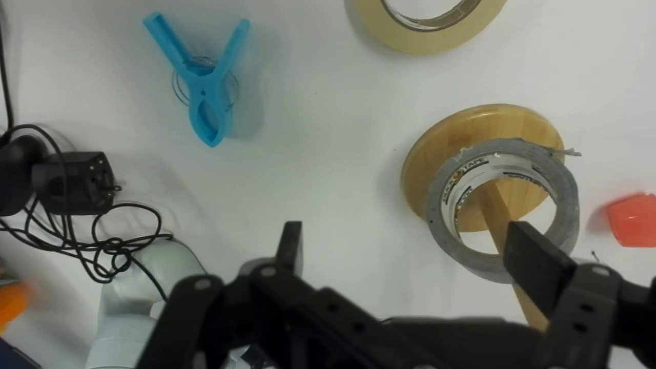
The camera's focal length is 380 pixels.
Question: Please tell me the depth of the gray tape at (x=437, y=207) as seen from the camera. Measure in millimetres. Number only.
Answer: 298

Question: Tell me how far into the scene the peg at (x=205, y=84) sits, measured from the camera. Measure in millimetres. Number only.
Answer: 325

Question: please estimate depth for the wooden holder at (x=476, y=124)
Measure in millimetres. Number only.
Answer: 360

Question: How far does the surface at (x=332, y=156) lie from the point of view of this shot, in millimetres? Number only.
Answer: 402

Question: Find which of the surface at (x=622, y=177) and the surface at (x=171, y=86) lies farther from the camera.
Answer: surface at (x=622, y=177)

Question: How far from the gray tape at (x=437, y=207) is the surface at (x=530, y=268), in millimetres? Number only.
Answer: 161

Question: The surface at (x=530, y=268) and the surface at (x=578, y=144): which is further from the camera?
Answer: surface at (x=578, y=144)

